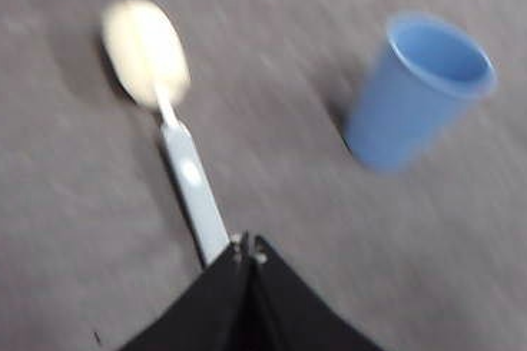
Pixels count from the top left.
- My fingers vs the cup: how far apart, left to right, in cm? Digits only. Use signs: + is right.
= +11.7
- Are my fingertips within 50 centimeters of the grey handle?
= Yes.
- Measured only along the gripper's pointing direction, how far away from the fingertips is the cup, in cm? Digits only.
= 32.8
